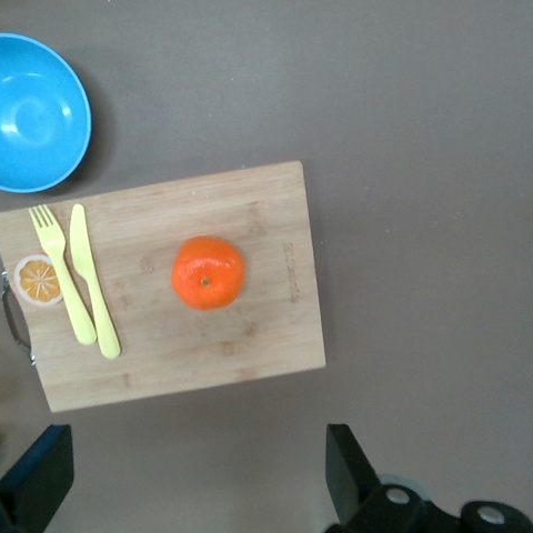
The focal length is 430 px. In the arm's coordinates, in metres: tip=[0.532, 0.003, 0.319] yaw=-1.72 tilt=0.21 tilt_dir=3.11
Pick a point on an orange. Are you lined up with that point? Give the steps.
Orange: pixel (208, 269)
Where the gripper would land: (209, 258)
Offset right in the picture ≈ -0.002 m
Offset up in the picture ≈ -0.009 m
Picture right, in the arm's axes = (cos(yaw), sin(yaw)) = (cos(-1.72), sin(-1.72)) = (-0.149, -0.989)
Picture up, in the arm's axes = (-sin(yaw), cos(yaw)) = (0.989, -0.149)
Move = offset right * picture right + offset up * picture up = -0.002 * (-0.149, -0.989) + (-0.009) * (0.989, -0.149) = (-0.009, 0.003) m
New position = tip + move = (0.532, 0.003) + (-0.009, 0.003) = (0.523, 0.006) m
Distance to move = sqrt((-0.009)^2 + 0.003^2) = 0.009 m
Lined up (within 0.02 m)? 0.009 < 0.02, so yes
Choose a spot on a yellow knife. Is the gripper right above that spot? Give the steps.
Yellow knife: pixel (82, 255)
Where the gripper would land: (209, 258)
Offset right in the picture ≈ -0.135 m
Offset up in the picture ≈ -0.005 m
Picture right, in the arm's axes = (cos(yaw), sin(yaw)) = (cos(-1.72), sin(-1.72)) = (-0.149, -0.989)
Picture up, in the arm's axes = (-sin(yaw), cos(yaw)) = (0.989, -0.149)
Move = offset right * picture right + offset up * picture up = -0.135 * (-0.149, -0.989) + (-0.005) * (0.989, -0.149) = (0.015, 0.134) m
New position = tip + move = (0.532, 0.003) + (0.015, 0.134) = (0.547, 0.137) m
Distance to move = sqrt(0.015^2 + 0.134^2) = 0.135 m
Lined up (within 0.02 m)? 0.135 >= 0.02, so no
